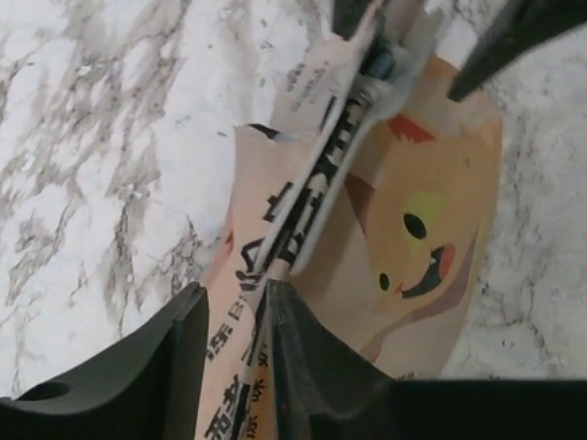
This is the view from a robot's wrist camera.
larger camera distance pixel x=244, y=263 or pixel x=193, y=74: Pixel x=193, y=74.
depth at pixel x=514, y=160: 31.3 cm.
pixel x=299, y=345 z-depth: 9.5 cm.
